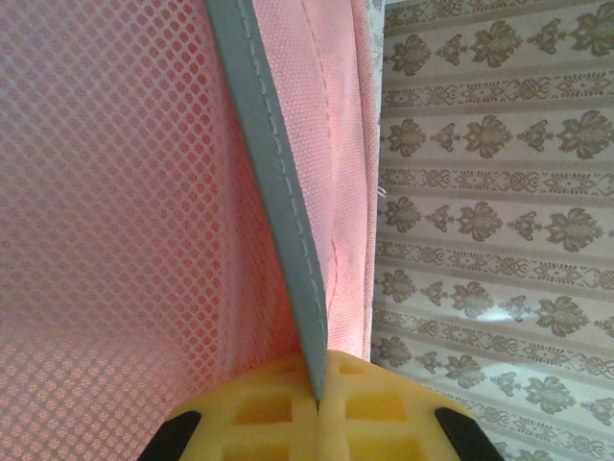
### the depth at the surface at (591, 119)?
53.5 cm.

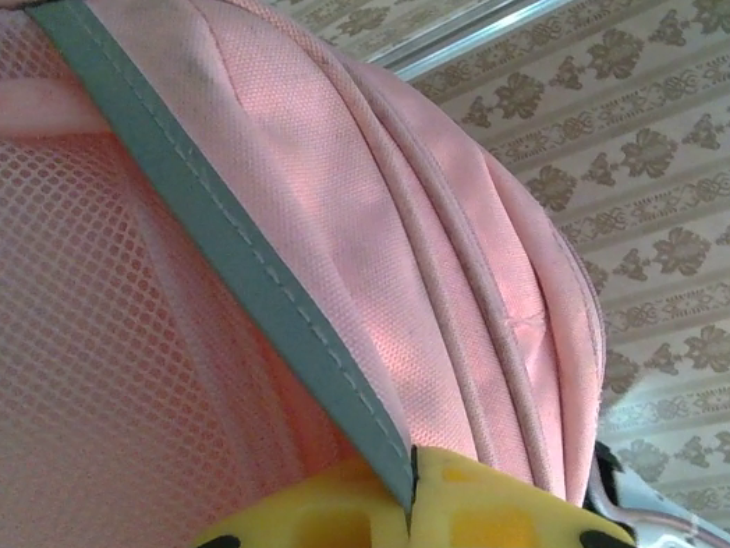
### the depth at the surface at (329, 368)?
7.5 cm.

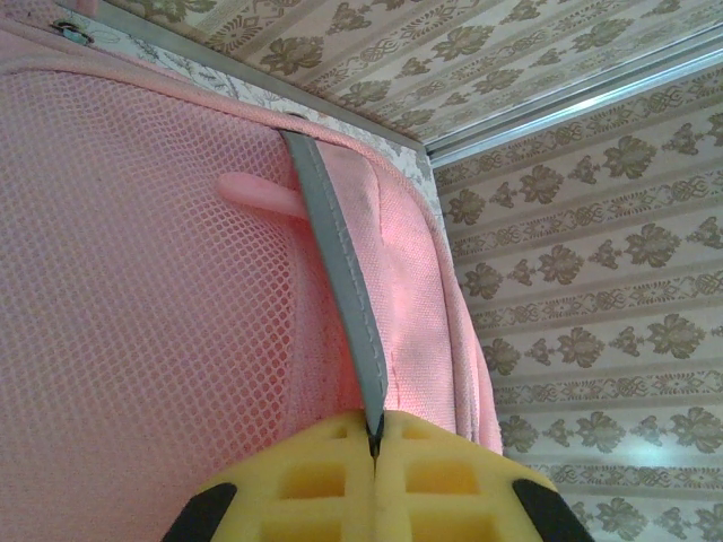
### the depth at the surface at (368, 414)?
8.5 cm.

